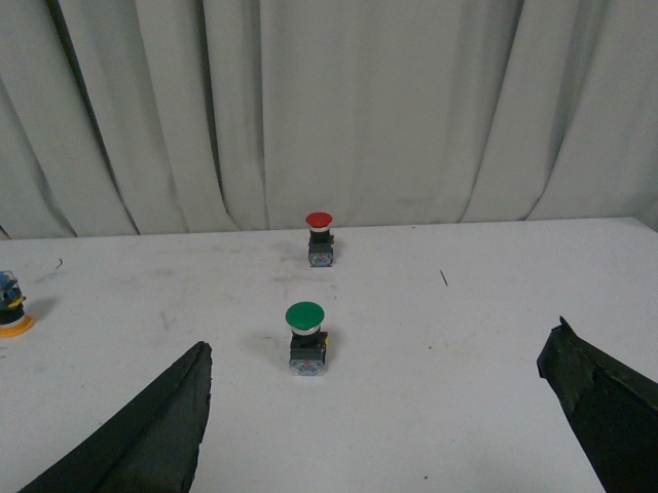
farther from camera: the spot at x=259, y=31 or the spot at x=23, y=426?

The spot at x=259, y=31, by depth.

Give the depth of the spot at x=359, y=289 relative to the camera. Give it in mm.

That's 560 millimeters.

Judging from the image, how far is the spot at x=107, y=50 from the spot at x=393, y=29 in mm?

About 378 millimeters apart.

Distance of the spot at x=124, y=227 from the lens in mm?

About 702 millimeters.

